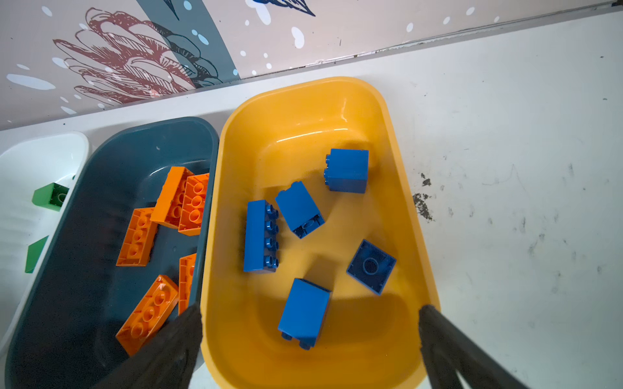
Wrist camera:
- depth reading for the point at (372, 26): 317 mm
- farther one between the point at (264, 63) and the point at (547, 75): the point at (264, 63)
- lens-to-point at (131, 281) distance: 247 mm
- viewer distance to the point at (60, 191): 294 mm
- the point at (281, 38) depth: 329 mm
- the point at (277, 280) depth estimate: 218 mm
